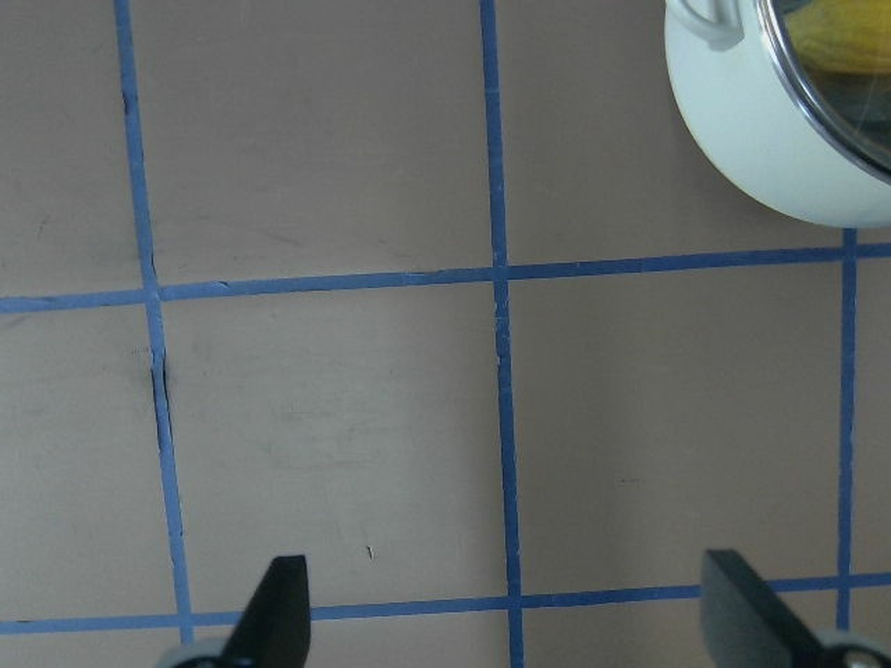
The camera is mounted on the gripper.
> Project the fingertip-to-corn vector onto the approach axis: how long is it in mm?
Approximately 199 millimetres
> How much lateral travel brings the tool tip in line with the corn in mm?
Right: 195 millimetres
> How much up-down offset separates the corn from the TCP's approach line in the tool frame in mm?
Up: 197 millimetres
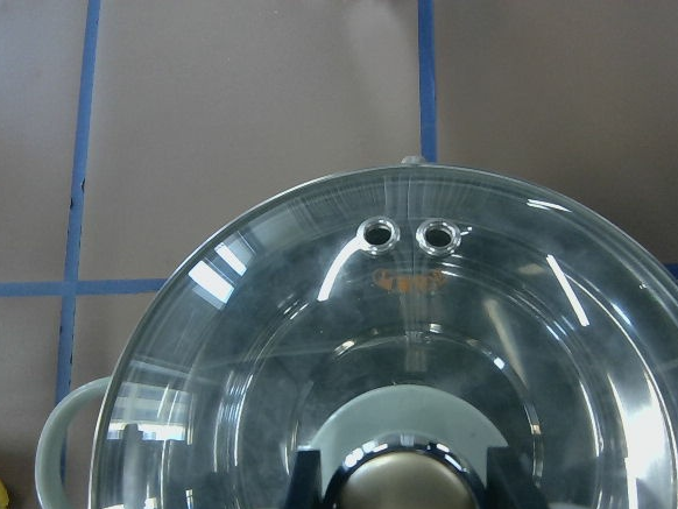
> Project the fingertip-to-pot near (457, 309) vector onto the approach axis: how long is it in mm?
Approximately 77 millimetres
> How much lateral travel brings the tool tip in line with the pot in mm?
Right: 28 millimetres
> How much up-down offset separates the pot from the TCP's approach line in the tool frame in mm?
Up: 39 millimetres
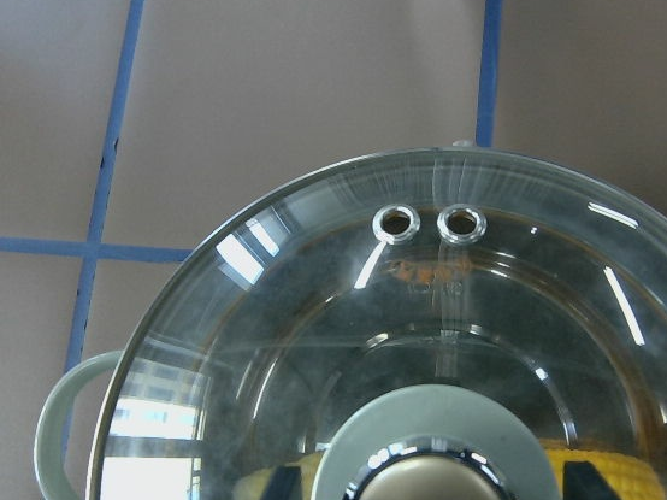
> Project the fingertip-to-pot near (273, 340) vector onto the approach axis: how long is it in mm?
Approximately 39 millimetres
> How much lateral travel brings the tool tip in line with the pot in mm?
Left: 52 millimetres
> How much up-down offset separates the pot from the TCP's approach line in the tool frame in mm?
Up: 35 millimetres
